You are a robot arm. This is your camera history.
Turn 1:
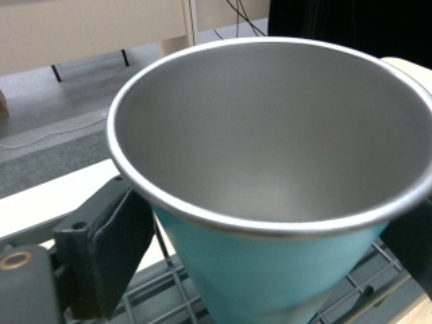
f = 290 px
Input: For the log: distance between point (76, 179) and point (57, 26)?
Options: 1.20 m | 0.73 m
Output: 1.20 m
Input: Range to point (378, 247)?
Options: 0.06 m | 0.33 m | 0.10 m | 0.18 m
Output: 0.18 m
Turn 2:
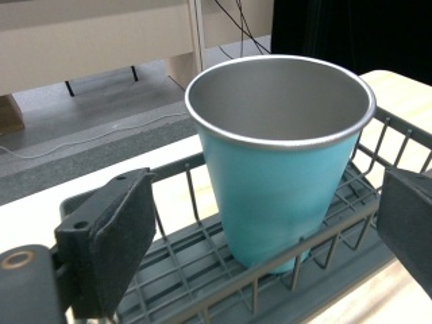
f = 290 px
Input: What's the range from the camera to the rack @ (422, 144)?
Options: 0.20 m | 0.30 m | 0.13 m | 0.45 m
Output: 0.20 m
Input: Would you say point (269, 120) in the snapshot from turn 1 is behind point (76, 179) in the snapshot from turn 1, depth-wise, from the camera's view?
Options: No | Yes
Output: No
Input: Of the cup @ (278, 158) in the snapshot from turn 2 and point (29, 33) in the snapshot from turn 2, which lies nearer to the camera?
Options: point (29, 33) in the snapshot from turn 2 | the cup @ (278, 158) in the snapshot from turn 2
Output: the cup @ (278, 158) in the snapshot from turn 2
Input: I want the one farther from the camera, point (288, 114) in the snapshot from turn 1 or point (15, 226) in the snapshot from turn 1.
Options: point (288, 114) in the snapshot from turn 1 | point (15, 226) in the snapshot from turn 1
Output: point (15, 226) in the snapshot from turn 1
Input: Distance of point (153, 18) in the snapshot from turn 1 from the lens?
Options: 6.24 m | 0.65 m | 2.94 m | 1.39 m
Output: 1.39 m
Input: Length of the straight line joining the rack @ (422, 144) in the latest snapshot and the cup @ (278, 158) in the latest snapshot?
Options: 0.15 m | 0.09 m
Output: 0.15 m
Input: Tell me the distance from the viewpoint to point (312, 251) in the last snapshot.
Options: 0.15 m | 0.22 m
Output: 0.22 m
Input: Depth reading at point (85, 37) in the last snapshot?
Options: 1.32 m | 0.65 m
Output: 1.32 m
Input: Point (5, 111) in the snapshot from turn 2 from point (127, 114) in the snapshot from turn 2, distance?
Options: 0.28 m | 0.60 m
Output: 0.60 m
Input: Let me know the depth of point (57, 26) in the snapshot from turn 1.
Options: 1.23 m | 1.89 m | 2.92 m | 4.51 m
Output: 1.23 m
